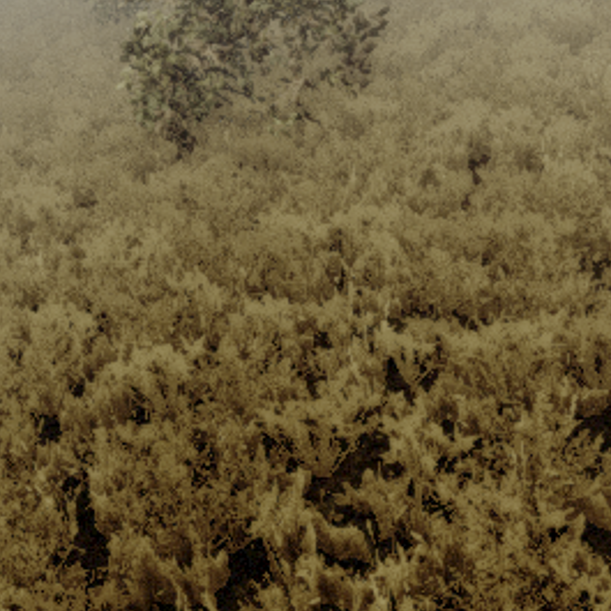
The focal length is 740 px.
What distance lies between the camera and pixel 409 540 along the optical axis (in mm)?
4510

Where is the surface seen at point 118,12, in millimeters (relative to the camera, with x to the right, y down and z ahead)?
(-4264, -6757, 15804)

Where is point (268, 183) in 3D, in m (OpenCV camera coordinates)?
(-0.42, -1.34, 7.97)

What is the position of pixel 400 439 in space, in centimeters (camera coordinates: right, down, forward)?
(49, 72, 460)

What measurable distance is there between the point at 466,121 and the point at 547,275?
251cm

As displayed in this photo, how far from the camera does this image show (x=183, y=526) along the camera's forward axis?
14.1ft

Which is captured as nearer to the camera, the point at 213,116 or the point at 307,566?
the point at 307,566

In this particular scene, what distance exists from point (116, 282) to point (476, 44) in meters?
6.56

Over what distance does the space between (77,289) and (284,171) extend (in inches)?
123

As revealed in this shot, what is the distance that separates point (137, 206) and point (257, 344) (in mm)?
2920

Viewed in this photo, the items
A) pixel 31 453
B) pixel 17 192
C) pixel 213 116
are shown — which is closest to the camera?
pixel 31 453

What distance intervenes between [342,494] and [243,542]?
685 mm

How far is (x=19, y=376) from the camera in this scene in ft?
16.9

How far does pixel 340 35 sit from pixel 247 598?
700 centimetres

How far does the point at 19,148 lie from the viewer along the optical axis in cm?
943

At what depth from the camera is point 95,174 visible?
27.1 ft

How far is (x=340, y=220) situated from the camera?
6.47 m

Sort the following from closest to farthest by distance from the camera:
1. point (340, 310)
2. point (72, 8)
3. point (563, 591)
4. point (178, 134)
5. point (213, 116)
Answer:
point (563, 591)
point (340, 310)
point (178, 134)
point (213, 116)
point (72, 8)

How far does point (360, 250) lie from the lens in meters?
6.69

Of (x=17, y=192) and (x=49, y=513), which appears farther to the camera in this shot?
(x=17, y=192)

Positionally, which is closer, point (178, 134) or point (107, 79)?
point (178, 134)

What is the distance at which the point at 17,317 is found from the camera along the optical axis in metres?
6.07

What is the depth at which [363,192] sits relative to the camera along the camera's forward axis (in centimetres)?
716
